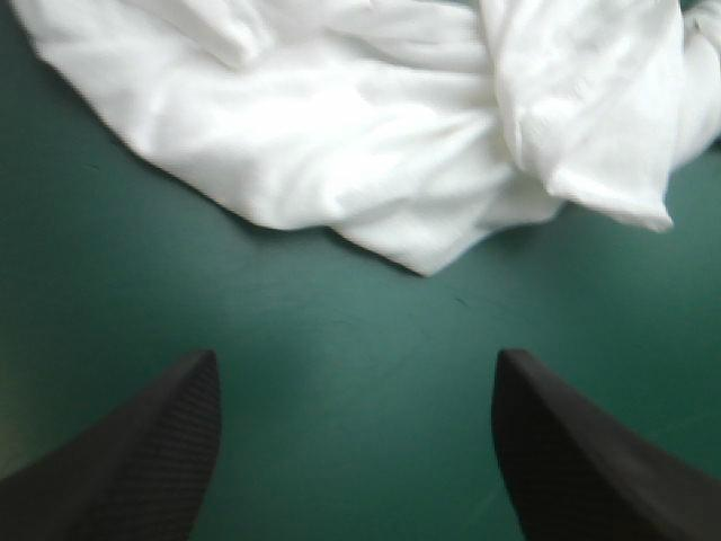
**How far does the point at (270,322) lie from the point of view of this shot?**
Roughly 24.4 cm.

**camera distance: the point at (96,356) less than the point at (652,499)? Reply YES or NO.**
NO.

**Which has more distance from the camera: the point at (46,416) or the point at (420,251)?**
The point at (420,251).

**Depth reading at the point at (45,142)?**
Roughly 23.3 cm.

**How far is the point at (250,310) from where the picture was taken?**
Roughly 24.3 cm.

